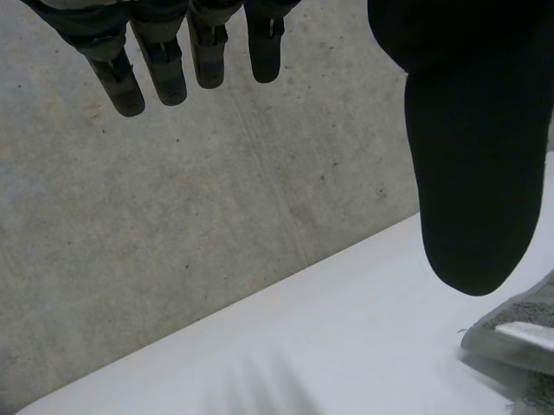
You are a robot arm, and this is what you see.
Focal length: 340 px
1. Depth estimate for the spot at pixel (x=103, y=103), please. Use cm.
It's 58.4 centimeters away.
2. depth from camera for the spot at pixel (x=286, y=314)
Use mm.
It's about 488 millimeters away.
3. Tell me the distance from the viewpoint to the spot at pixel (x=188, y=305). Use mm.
Its depth is about 623 millimeters.
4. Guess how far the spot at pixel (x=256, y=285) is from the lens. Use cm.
Maybe 65.5 centimeters.
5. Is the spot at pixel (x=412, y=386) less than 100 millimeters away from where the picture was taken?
no
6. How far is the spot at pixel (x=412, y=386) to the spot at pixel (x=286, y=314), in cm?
I get 24.7 centimeters.
